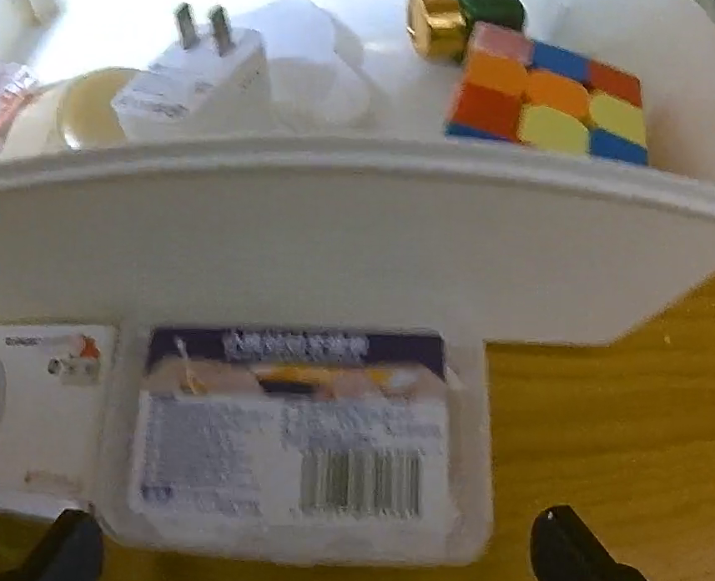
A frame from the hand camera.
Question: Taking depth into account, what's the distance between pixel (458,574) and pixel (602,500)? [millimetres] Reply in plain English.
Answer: The estimated distance from pixel (602,500) to pixel (458,574) is 48 mm.

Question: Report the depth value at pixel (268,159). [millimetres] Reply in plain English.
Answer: In this image, the depth of pixel (268,159) is roughly 70 mm.

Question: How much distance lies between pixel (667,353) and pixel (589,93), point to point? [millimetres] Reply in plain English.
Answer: distance from pixel (667,353) to pixel (589,93) is roughly 90 mm

